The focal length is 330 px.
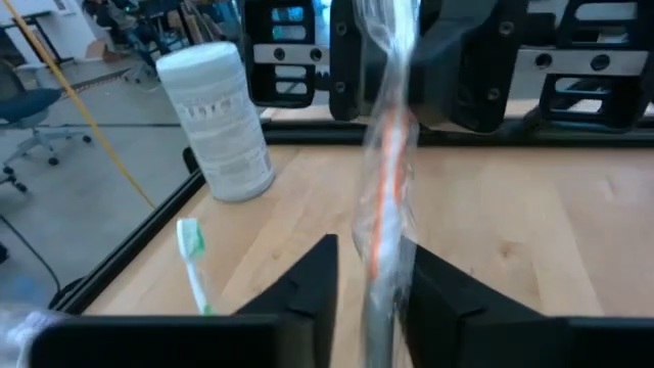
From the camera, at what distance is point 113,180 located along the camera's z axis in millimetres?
2417

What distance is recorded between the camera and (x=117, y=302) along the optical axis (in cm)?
38.8

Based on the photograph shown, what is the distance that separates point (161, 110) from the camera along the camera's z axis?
137.02 inches

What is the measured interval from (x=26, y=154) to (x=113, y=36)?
2.17 meters

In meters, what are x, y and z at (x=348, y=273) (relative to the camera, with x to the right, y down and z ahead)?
(0.022, 0.096, 0.370)

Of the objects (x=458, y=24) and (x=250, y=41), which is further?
(x=250, y=41)

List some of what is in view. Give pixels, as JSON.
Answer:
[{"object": "clear wrapper", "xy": [383, 194]}]

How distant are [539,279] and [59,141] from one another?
4.09 meters

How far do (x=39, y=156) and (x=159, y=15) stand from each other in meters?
2.19

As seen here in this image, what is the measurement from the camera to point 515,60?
0.12 m

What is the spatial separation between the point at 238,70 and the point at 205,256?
0.809 ft

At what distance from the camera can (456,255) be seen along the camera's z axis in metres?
0.37

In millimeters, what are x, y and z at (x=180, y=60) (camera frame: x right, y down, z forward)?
(-186, -158, 410)

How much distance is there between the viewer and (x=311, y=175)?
54.2cm

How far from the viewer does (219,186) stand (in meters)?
0.49

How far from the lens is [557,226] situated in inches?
14.73

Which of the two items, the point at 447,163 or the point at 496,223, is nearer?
the point at 496,223

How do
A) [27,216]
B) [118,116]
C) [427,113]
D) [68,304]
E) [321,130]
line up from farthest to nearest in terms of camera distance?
1. [118,116]
2. [27,216]
3. [321,130]
4. [68,304]
5. [427,113]
